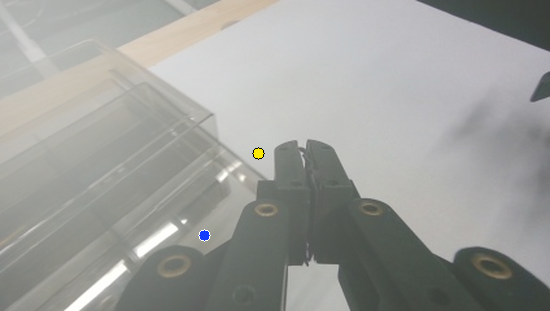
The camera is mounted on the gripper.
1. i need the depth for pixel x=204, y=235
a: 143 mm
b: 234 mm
b
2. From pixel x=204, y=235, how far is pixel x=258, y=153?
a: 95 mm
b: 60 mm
a
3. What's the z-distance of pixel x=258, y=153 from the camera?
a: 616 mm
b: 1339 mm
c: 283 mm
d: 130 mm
c
